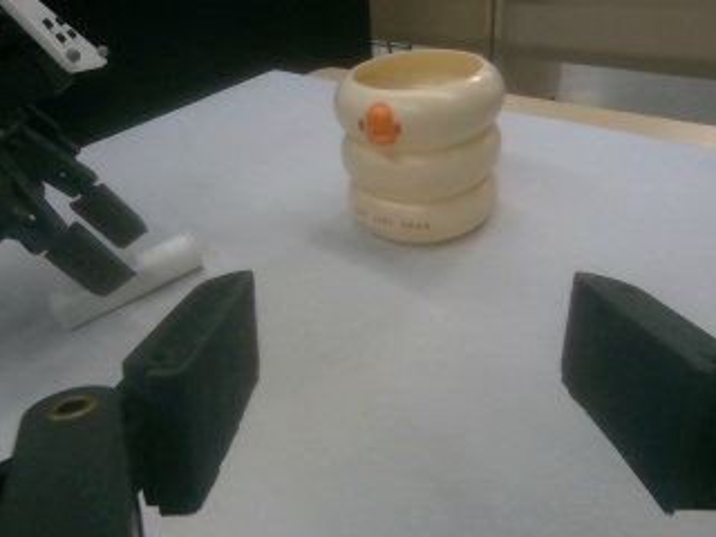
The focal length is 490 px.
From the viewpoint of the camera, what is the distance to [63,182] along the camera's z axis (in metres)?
0.296

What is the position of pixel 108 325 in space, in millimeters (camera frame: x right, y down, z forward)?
(-150, 34, 294)

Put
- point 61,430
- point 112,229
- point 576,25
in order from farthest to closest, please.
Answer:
point 576,25 → point 112,229 → point 61,430

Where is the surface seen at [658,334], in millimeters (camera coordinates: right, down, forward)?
(47, 10, 75)

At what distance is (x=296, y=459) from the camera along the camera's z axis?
0.694ft

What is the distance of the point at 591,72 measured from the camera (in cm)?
170.2

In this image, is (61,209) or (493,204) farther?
(61,209)

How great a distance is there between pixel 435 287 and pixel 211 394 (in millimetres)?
226

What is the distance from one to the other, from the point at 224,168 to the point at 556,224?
11.18 inches

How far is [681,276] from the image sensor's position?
27.2cm

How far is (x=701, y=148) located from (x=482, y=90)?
22.8 cm

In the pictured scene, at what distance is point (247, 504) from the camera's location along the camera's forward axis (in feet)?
0.650

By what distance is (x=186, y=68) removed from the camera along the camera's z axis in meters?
0.627

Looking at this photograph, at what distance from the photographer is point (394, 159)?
0.935 ft

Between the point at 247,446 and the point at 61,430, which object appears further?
the point at 247,446

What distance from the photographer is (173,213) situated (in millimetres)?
387

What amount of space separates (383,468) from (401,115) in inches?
7.01
